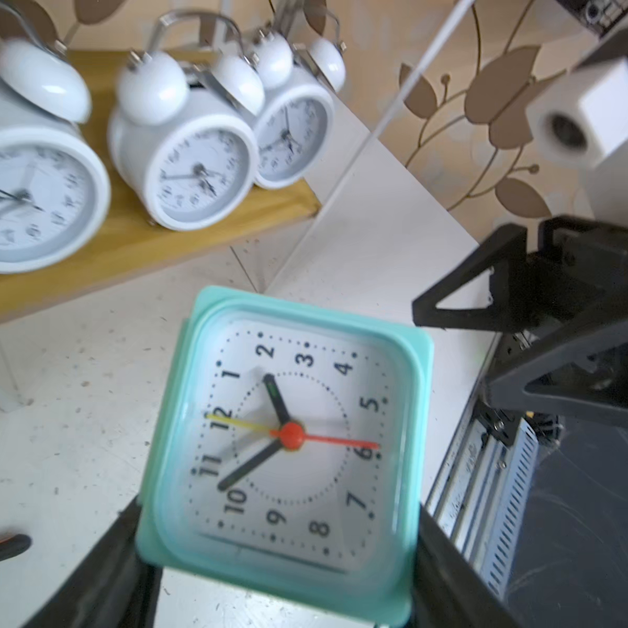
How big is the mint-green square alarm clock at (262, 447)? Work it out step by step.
Physical size ≈ 5.8 cm
Edge pixels: (157, 425), (420, 480)
Apparent size = √((420 - 157)² + (480 - 425)²) = 269 px
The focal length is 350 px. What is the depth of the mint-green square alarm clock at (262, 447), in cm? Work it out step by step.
Distance from the camera = focal length × physical size / apparent size = 350 × 5.8 / 269 = 7.5 cm
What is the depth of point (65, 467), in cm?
30.3
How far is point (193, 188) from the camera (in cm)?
23.1
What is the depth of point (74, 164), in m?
0.18
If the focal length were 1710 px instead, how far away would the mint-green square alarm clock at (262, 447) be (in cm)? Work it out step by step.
Distance from the camera = focal length × physical size / apparent size = 1710 × 5.8 / 269 = 36.9 cm
